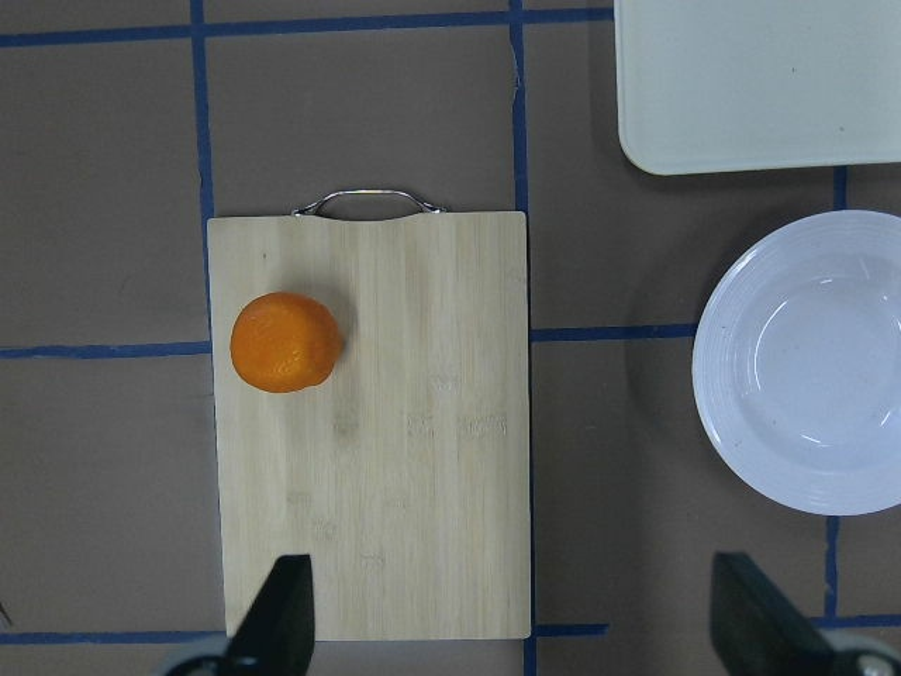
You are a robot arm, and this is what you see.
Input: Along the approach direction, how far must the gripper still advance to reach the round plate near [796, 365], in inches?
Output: 13.5 in.
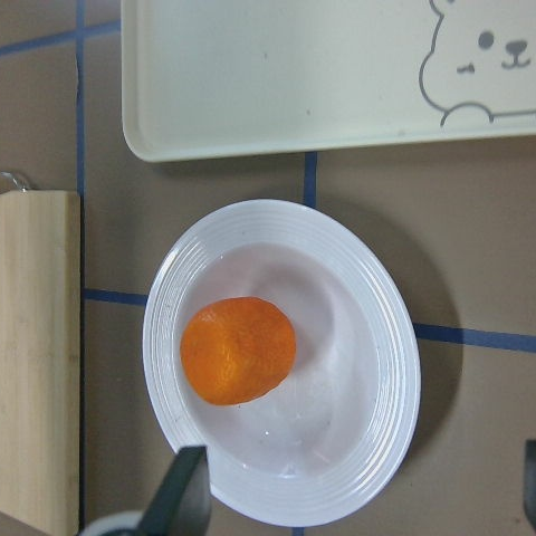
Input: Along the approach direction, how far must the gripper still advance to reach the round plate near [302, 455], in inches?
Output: 8.0 in.
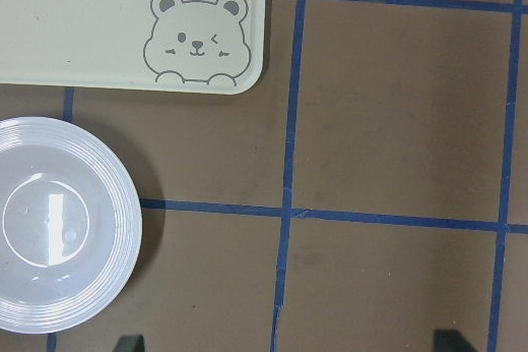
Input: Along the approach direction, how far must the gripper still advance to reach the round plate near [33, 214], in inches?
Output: 13.9 in.
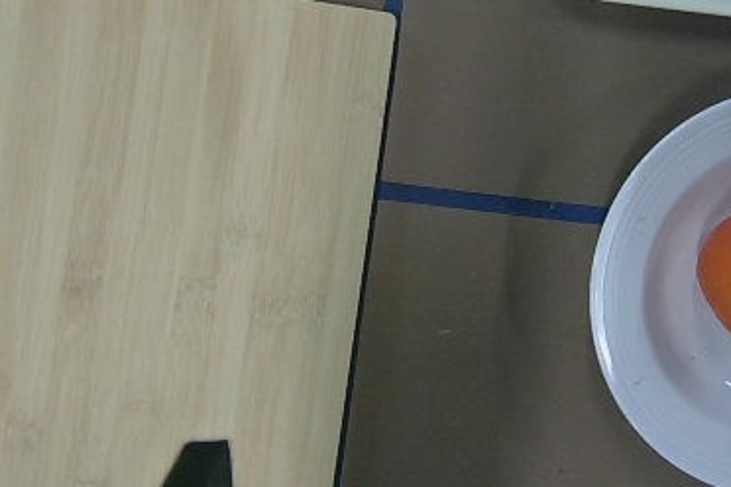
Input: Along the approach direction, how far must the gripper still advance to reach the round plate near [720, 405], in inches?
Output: 13.0 in.
